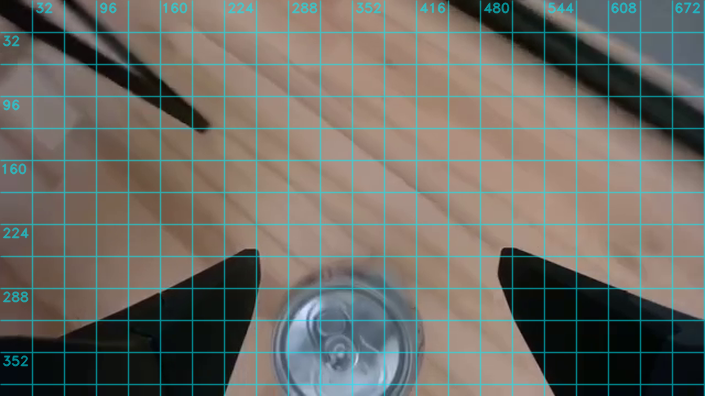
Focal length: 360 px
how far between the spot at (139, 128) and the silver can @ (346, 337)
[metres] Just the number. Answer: 0.238
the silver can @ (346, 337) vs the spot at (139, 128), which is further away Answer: spot at (139, 128)
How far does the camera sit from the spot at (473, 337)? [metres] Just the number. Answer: 0.244
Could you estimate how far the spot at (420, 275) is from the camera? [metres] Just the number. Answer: 0.254
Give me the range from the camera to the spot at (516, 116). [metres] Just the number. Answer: 0.261
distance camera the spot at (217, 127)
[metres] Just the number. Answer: 0.289
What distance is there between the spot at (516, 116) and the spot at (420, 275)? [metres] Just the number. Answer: 0.137
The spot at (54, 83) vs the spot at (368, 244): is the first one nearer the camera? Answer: No
